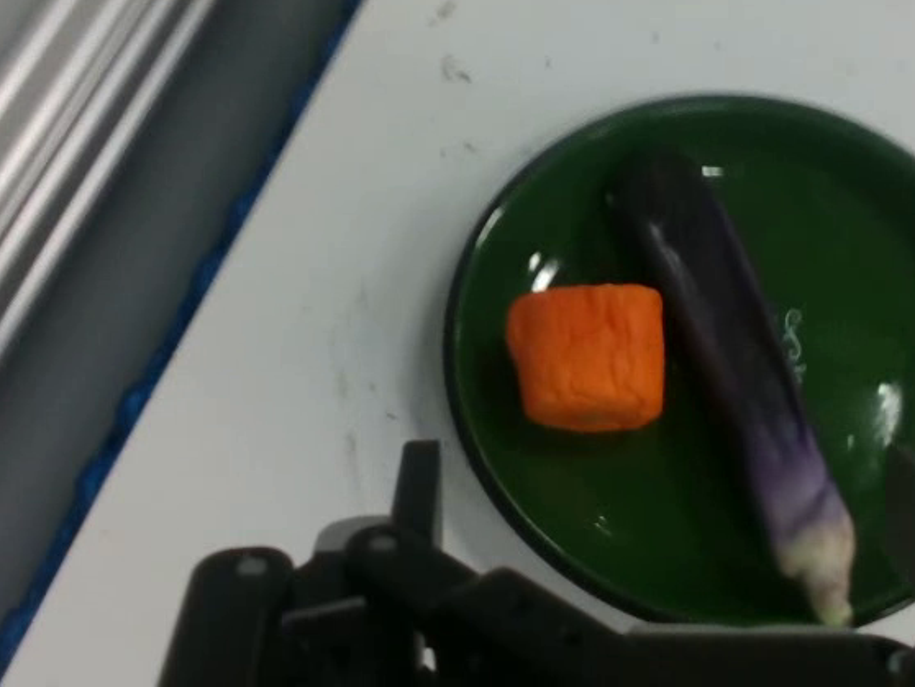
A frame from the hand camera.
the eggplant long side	19.2 cm
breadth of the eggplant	3.1 cm
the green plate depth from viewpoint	41.6 cm
